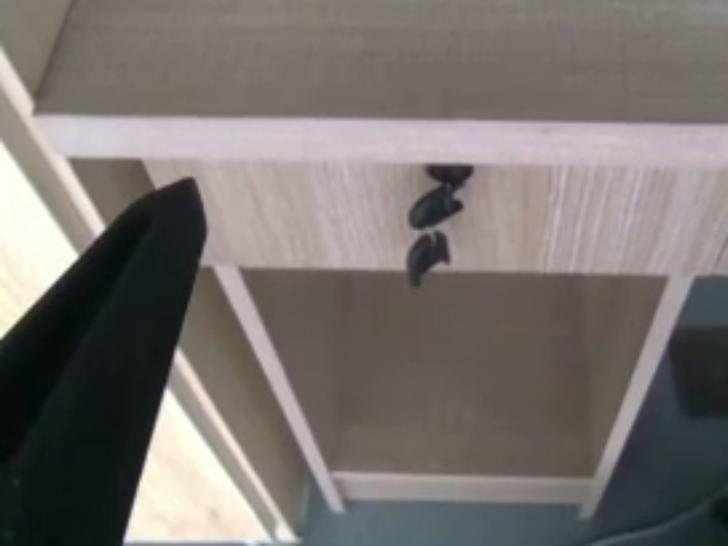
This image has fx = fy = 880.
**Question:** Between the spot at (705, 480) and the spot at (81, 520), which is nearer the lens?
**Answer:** The spot at (81, 520)

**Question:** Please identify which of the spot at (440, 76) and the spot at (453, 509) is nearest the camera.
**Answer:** The spot at (440, 76)

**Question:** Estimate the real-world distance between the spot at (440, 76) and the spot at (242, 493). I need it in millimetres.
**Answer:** 497 mm

